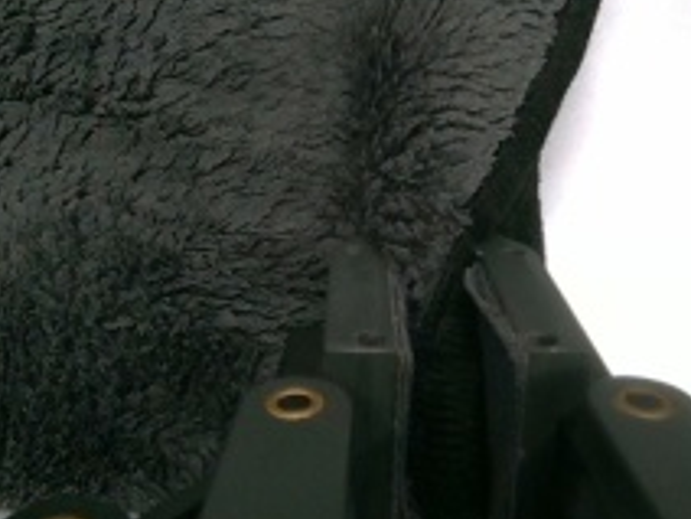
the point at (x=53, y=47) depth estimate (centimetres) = 10.8
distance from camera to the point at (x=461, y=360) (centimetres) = 8.8
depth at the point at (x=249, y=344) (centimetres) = 9.2
